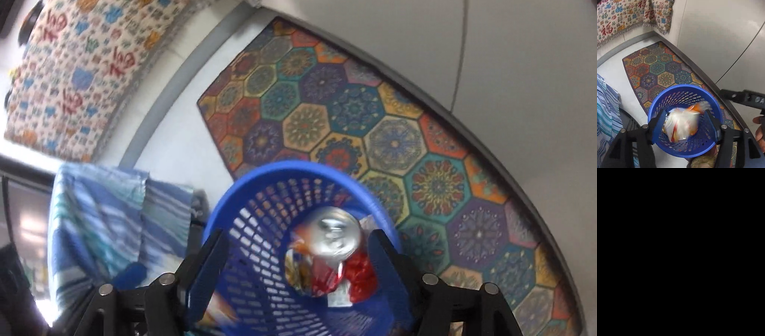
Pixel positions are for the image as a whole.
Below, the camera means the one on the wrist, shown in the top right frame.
The colourful hexagon rug @ x=659, y=71: more than 31 centimeters from the lens or not? Write 1 for yes and 0 for no.
1
Depth to the white wall @ x=725, y=37, please.
It's roughly 28 centimeters from the lens.
Depth of the spot at pixel x=630, y=75 minus depth of the spot at pixel x=720, y=113?
The spot at pixel x=630, y=75 is farther by 30 centimeters.
How far is the colourful hexagon rug @ x=659, y=71 located from the white wall @ x=725, y=37?
Around 49 centimeters.
Does the spot at pixel x=738, y=56 fall at a range of less than 60 centimeters from the camera? Write 1 for yes and 0 for no.
1
The spot at pixel x=643, y=35 is how far from the camera?
Around 72 centimeters.
Depth-wise, which is further back, the spot at pixel x=701, y=58 or the spot at pixel x=638, y=123?
The farther one is the spot at pixel x=701, y=58.
